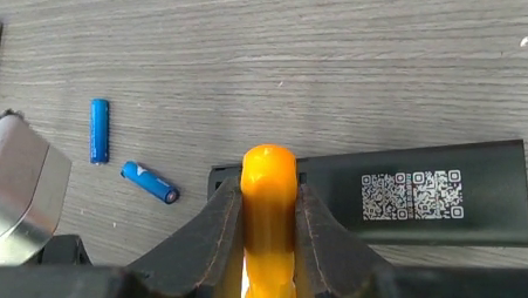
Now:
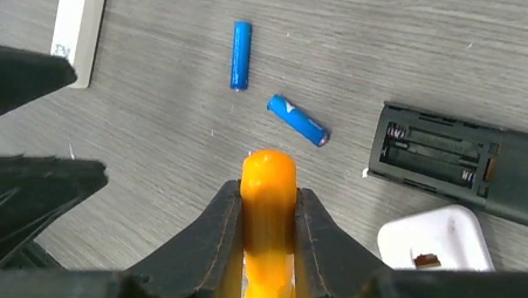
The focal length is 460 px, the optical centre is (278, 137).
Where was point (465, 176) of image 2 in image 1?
hidden
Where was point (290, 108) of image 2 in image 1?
[141, 171]
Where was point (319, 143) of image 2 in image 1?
[169, 201]
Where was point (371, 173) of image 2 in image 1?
hidden
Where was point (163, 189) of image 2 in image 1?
hidden
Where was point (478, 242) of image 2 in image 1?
hidden
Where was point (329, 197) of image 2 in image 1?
hidden
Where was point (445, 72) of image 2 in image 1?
[265, 111]
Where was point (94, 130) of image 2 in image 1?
out of view
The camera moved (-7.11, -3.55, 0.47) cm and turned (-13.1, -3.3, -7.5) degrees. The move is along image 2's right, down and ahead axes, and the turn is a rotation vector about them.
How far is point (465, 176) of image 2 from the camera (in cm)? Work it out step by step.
In image 1: hidden, so can't triangulate
Estimated depth ≈ 21.3 cm
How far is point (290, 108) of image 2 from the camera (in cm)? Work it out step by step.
In image 1: (141, 171)
Lens distortion: small
Corrected for the turn = (141, 171) rotated by (13.1, 3.3, 7.5) degrees = (171, 49)
Parallax in x = 171 − 290 = -119 px
Pixels from centre = 171 − 278 = -107 px
Depth = (focal length × move right − pixels from centre × move ahead) ÷ parallax = (460 × (-7.11) − (-107) × 0.47) ÷ (-119) = (-3270.6 − (-50.29)) ÷ (-119) = -3220.31 ÷ (-119) = 27.1 cm
